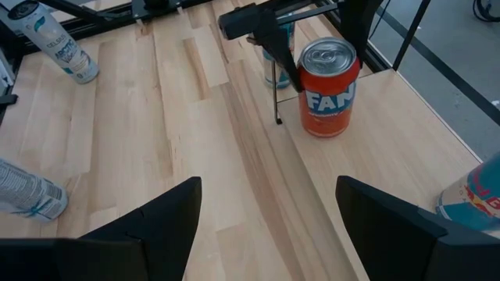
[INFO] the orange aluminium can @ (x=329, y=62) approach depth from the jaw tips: 170 mm.
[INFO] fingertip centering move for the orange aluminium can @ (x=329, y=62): 71 mm right, then 42 mm up.
